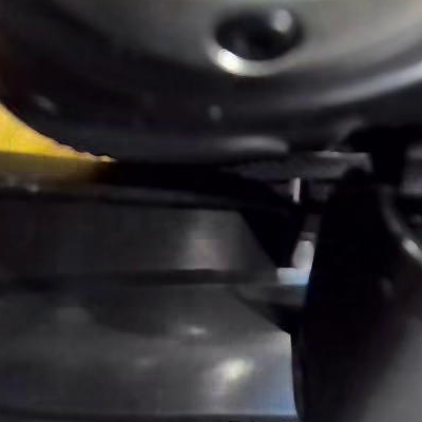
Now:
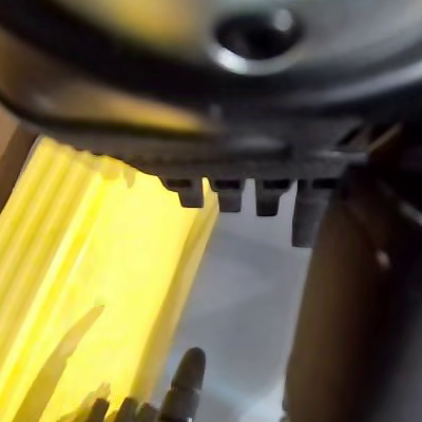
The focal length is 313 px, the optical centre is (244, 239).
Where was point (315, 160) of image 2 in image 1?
on the gripper
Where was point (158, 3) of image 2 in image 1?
moved
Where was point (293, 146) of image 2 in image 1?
on the gripper
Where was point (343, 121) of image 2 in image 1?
on the gripper
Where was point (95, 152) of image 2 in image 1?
on the gripper
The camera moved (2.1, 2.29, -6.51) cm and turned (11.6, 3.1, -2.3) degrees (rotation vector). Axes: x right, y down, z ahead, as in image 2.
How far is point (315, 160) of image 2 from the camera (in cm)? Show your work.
Match in image 1: it moves with the camera, so can't triangulate
Depth: about 6.2 cm
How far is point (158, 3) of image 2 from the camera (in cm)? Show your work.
Match in image 1: it moved, so can't triangulate
Depth: about 4.0 cm
